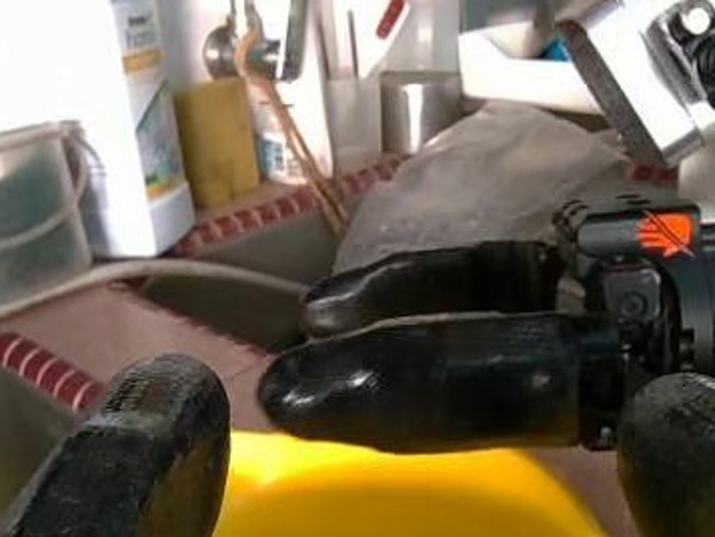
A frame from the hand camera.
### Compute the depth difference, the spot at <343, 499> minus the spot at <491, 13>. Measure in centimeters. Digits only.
-60.4

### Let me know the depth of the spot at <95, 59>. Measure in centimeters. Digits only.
50.1

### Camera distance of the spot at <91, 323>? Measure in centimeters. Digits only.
45.7

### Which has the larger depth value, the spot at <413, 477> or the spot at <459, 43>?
spot at <459, 43>

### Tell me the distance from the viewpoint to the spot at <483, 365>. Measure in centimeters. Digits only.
17.2

